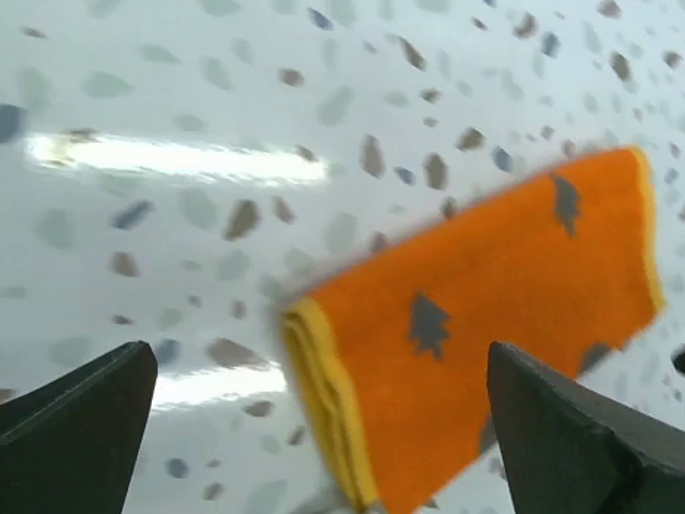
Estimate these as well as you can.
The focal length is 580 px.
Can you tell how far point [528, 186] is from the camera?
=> 324 millimetres
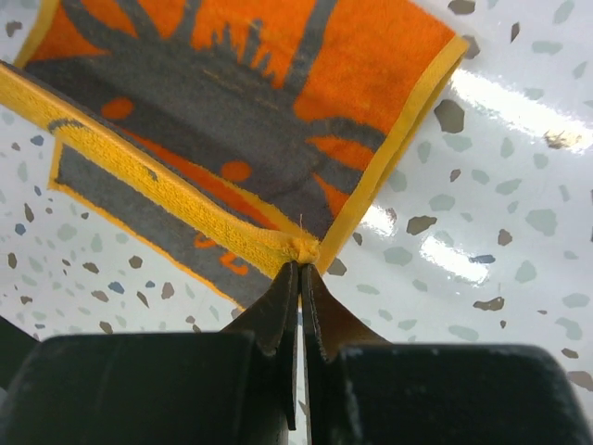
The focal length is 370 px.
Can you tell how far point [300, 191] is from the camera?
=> 248 millimetres
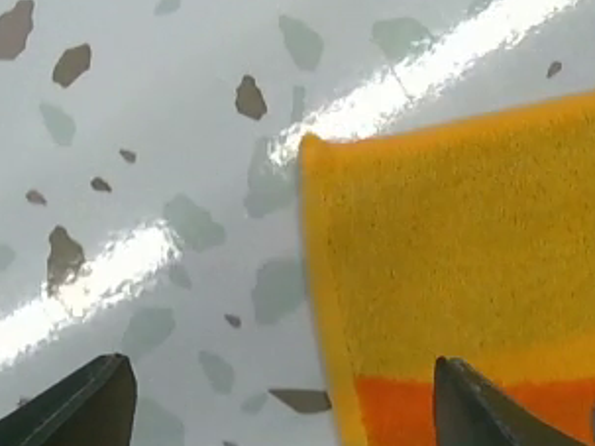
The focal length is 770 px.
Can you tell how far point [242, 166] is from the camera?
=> 222 millimetres
